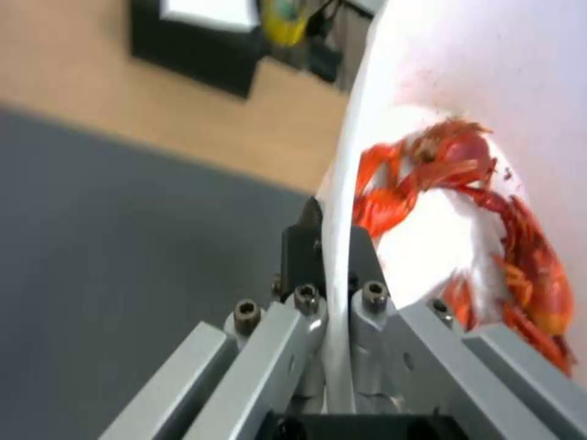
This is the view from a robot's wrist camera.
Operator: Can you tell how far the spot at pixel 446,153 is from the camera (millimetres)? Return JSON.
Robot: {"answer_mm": 215}
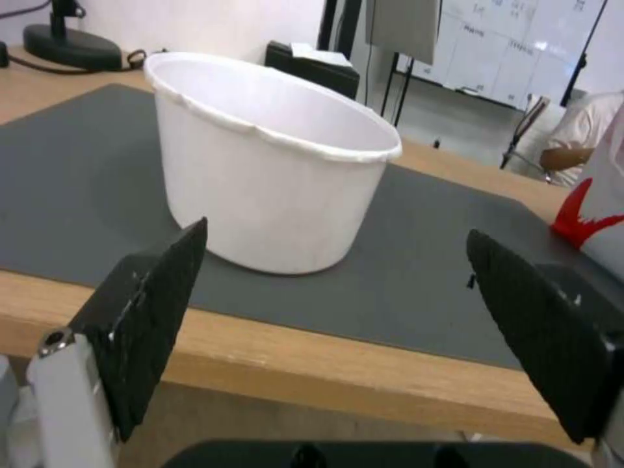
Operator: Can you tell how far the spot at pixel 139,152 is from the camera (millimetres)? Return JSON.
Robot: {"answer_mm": 355}
